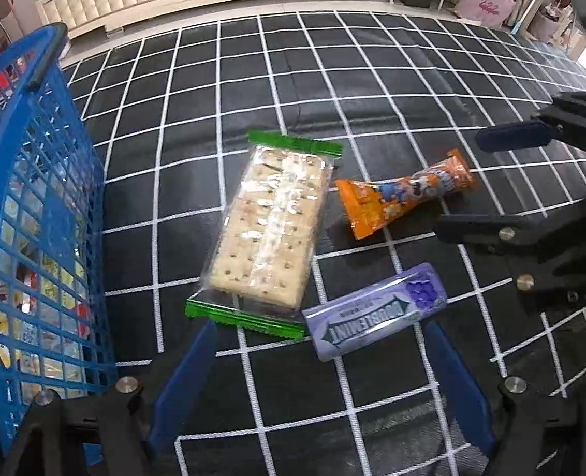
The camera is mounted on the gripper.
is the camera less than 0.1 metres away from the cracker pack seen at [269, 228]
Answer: no
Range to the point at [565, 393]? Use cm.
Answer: It's 14.4 centimetres away.
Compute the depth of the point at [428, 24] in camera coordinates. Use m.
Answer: Estimated at 0.339 metres.
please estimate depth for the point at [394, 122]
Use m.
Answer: Roughly 0.246 metres from the viewpoint.
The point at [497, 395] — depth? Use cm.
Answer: Around 6.3 centimetres.
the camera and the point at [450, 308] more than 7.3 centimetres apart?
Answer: yes
